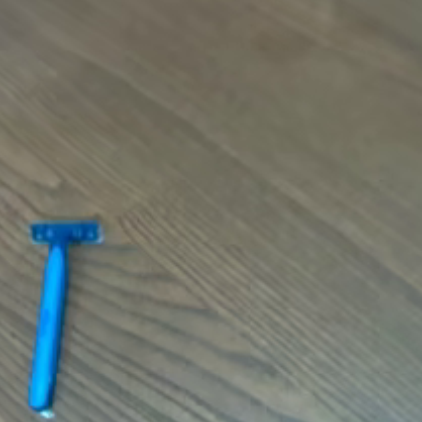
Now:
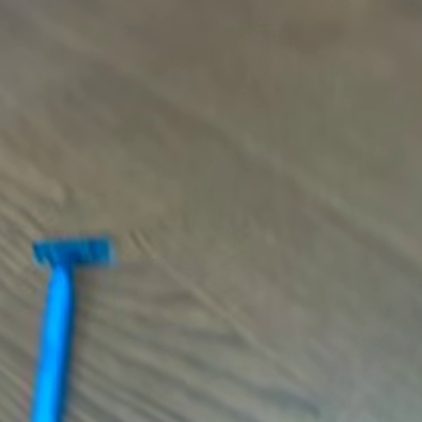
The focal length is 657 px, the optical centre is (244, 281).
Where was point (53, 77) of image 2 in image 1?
[47, 75]
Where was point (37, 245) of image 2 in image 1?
[35, 226]
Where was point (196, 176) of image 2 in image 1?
[176, 169]
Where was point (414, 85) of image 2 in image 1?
[370, 95]
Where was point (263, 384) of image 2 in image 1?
[230, 349]
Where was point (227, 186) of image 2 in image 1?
[202, 179]
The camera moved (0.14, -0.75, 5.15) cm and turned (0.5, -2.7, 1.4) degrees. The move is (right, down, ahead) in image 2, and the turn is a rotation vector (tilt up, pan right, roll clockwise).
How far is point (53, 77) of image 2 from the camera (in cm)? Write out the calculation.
Same point in image 1: (47, 75)
Lens distortion: small
With the camera's turn undone = (47, 75) rotated by (-0.5, 2.7, -1.4) degrees = (76, 88)
Disparity in x = 76 − 53 = 23 px
Pixels from centre = 76 − 244 = -168 px
Depth = (focal length × move right − pixels from centre × move ahead) / disparity = (657 × 0.14 − (-168) × 5.15) / 23 = (91.98 − (-865.2)) / 23 = 957.18 / 23 = 41.6 cm
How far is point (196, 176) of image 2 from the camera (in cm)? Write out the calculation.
Same point in image 1: (176, 169)
Lens distortion: small
With the camera's turn undone = (176, 169) rotated by (-0.5, 2.7, -1.4) degrees = (205, 177)
Disparity in x = 205 − 196 = 9 px, too small to triangulate
Depth by eye ≈ 37.1 cm
